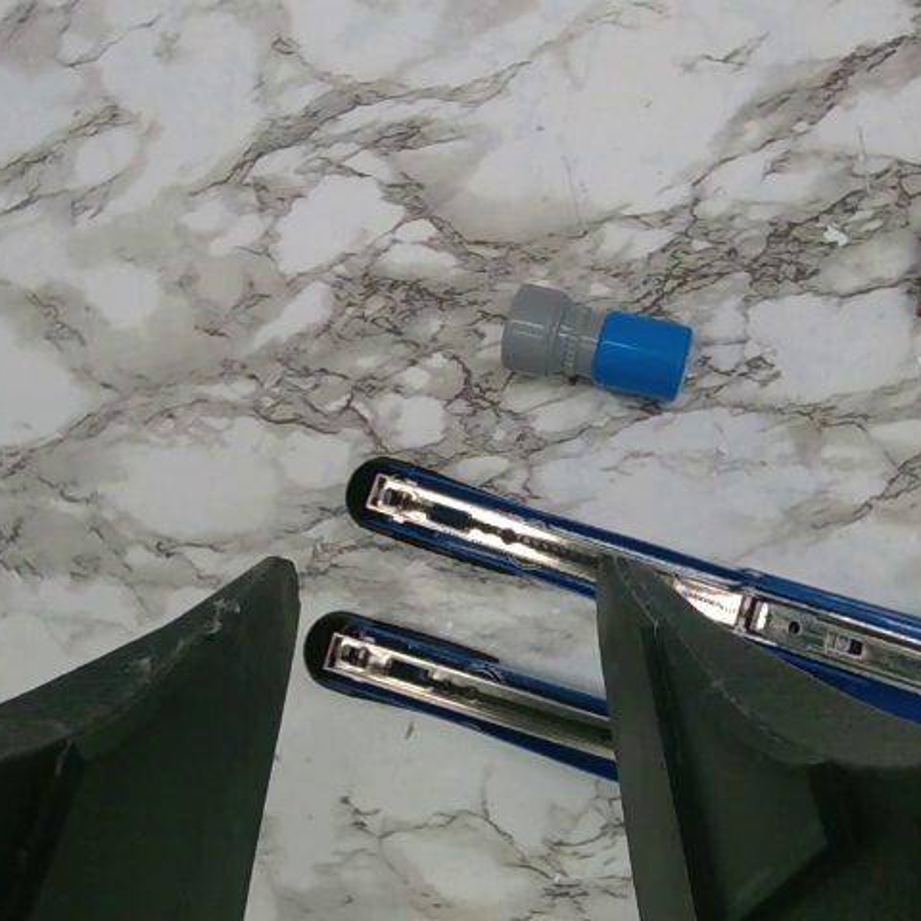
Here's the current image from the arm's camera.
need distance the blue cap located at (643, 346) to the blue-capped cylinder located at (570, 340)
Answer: 2.5 centimetres
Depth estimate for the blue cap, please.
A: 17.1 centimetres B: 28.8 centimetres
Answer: B
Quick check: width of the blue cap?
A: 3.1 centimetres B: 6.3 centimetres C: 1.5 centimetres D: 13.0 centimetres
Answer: A
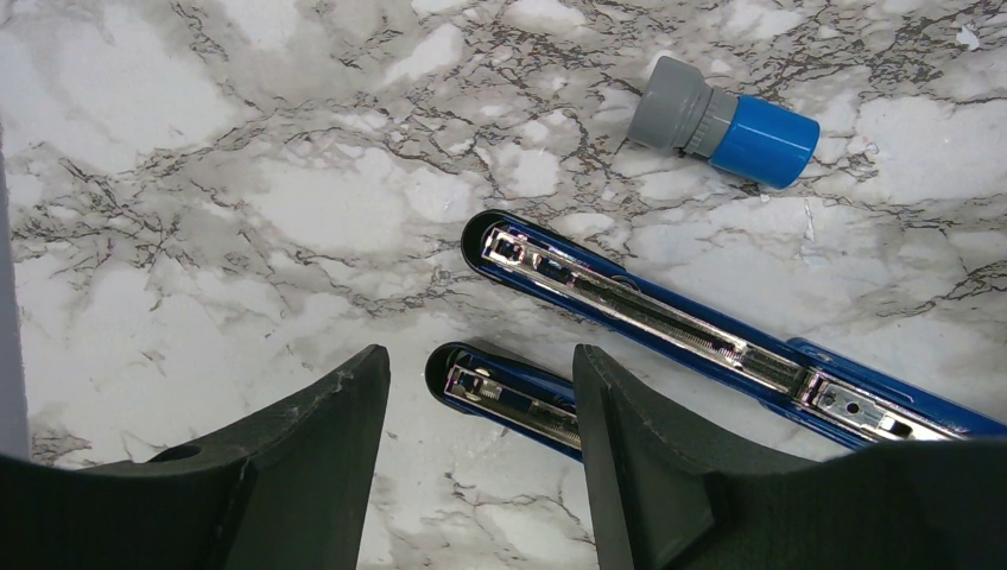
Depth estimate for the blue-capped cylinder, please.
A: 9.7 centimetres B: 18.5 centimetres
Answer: B
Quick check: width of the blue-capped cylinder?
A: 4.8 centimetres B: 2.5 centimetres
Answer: B
